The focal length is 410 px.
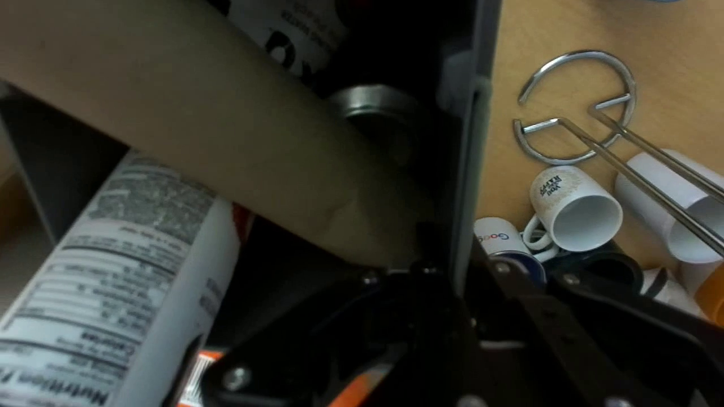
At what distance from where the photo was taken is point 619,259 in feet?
1.576

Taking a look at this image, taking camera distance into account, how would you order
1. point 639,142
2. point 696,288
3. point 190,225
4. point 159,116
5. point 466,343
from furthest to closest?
point 696,288 → point 639,142 → point 190,225 → point 159,116 → point 466,343

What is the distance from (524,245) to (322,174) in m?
0.437

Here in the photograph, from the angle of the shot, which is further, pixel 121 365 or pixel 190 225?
pixel 190 225

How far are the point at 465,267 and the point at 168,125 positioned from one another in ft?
0.309

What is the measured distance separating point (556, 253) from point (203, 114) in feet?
1.599

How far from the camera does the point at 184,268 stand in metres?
0.133

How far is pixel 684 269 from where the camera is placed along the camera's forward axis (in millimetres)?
577

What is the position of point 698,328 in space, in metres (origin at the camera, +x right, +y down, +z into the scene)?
(0.079, 0.030, 0.099)

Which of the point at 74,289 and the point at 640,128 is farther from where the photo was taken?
the point at 640,128

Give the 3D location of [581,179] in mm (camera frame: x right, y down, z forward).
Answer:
(247, -29, 474)

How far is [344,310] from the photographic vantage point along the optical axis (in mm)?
105

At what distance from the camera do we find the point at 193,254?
13.6 centimetres

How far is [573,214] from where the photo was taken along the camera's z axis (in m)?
0.510

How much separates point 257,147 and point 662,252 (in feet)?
2.080

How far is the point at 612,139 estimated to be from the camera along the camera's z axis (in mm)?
493

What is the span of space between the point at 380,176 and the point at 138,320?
90 mm

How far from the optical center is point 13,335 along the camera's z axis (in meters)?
0.106

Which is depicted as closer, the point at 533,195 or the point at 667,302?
the point at 533,195

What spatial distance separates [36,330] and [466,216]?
4.59 inches

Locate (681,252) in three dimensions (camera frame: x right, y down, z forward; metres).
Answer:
(0.337, 0.051, 0.443)

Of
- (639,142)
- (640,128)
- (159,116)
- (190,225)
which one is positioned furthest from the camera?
(640,128)

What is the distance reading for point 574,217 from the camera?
0.508 metres
